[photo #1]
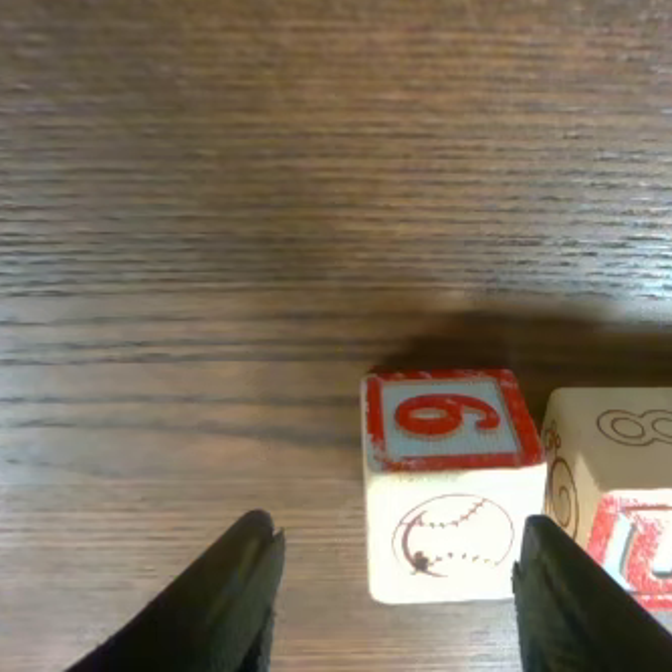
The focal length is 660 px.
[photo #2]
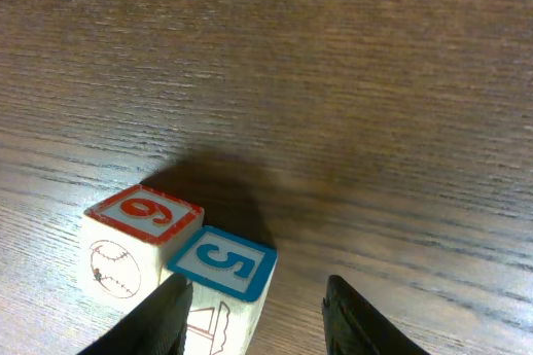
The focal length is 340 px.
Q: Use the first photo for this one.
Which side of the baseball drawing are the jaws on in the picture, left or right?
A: left
